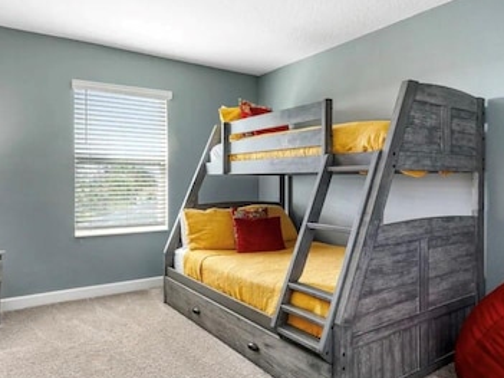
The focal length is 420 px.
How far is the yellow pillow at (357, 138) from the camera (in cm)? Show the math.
Opposite edges: (332, 137), (387, 134)
Physical size: about 31.0 cm
Size in the image = sqrt((387 - 332)^2 + (137 - 134)^2) = 55 px
Depth = focal length * physical size / size in the image = 420 * 31.0 / 55 = 236.7 cm
